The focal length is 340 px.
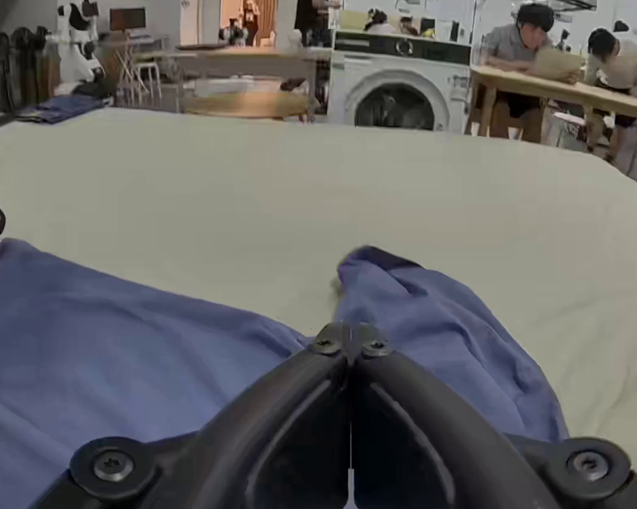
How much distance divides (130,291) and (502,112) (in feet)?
6.996

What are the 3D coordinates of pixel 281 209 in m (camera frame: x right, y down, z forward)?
(-0.053, -0.064, 0.494)

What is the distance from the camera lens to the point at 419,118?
1327 millimetres

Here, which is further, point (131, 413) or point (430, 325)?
point (430, 325)

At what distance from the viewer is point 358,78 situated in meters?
1.233

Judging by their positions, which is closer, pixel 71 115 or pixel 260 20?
pixel 71 115

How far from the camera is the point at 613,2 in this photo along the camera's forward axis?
124.17 inches

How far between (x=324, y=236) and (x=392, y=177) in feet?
0.800

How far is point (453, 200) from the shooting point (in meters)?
0.542

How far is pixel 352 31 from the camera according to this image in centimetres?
113.5

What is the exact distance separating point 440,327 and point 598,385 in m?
0.169

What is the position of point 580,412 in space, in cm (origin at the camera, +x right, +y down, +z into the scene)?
(21.2, 15.0, 22.0)

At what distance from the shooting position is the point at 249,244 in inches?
16.55

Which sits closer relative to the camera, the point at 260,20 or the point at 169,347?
the point at 169,347

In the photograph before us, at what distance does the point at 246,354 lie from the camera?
0.925 ft

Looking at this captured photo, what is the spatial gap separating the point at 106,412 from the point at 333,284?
0.249 meters

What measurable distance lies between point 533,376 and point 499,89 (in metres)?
1.350

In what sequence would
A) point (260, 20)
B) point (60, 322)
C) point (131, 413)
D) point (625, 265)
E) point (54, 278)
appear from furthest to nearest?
point (260, 20) → point (625, 265) → point (54, 278) → point (60, 322) → point (131, 413)

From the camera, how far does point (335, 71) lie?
1.229 metres

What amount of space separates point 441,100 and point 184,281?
127.0cm

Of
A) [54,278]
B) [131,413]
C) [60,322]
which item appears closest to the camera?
[131,413]

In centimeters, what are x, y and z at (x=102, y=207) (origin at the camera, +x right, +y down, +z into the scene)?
(-33.1, -5.4, 46.1)

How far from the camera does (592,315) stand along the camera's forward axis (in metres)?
0.307
